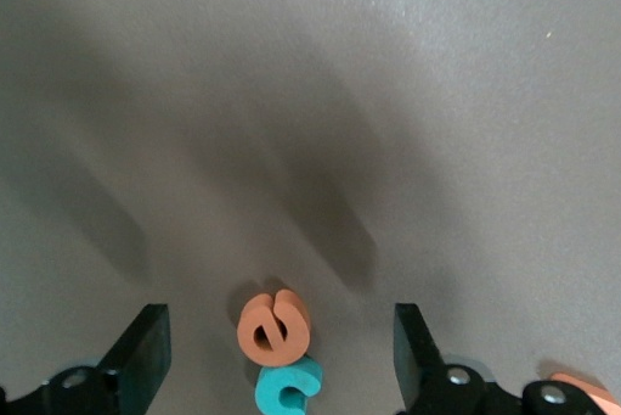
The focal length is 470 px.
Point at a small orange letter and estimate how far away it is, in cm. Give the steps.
Position in the image: (274, 329)
Edge pixels: (237, 328), (309, 328)
Span in pixels = 309 - 237 = 72 px
True span ≈ 2.5 cm
Depth = focal length · true span / span in pixels = 470 · 2.5 / 72 = 16.3 cm
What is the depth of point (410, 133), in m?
0.15
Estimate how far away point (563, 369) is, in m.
0.17
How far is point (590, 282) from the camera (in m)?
0.16
